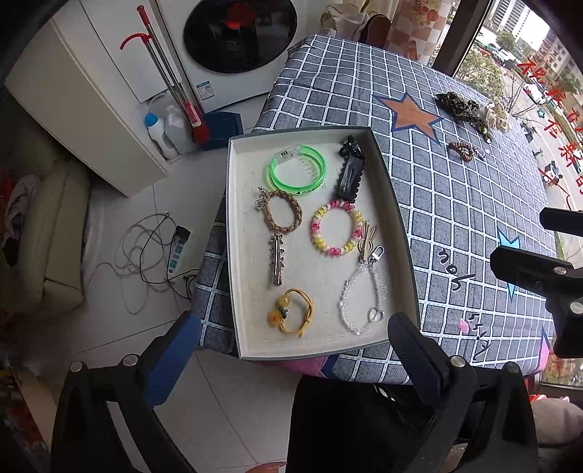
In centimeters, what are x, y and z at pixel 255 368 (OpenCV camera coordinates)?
(-14.6, 45.5, 76.0)

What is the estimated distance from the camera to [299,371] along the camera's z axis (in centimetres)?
24.8

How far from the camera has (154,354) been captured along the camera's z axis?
0.068 metres

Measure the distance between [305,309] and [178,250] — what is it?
78.3 centimetres

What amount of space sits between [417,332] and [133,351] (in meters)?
1.140

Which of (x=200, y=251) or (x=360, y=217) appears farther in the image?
(x=200, y=251)

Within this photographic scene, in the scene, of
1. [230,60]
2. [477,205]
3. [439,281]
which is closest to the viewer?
[439,281]

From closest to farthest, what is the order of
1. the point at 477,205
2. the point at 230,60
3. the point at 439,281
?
the point at 439,281
the point at 477,205
the point at 230,60

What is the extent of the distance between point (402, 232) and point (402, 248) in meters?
0.020

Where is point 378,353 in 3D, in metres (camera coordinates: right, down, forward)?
(0.108, 0.134, 0.250)

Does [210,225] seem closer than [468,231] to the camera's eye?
No

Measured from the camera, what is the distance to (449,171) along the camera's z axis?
12.35 inches

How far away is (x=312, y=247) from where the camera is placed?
28.0cm

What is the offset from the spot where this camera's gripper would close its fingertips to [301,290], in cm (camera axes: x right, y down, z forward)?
(0.9, 1.6, 13.7)

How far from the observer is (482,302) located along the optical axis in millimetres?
257

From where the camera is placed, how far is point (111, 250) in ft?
2.866

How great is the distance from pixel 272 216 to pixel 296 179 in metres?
0.064

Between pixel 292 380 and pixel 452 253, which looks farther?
pixel 292 380

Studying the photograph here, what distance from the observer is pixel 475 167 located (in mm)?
317

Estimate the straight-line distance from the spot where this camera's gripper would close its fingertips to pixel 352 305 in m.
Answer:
0.155

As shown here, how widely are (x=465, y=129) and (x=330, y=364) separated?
0.547m

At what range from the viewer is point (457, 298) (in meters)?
0.262

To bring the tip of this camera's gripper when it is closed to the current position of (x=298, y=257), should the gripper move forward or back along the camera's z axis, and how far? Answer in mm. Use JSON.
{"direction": "forward", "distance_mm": 147}

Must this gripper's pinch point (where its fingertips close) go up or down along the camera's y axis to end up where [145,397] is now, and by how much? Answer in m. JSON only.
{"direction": "down", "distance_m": 0.016}

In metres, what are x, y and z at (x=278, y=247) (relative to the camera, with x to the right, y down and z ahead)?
(-0.019, -0.002, 0.276)

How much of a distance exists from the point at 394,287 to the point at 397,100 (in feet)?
1.226

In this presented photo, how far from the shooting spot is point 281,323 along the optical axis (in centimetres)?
25.7
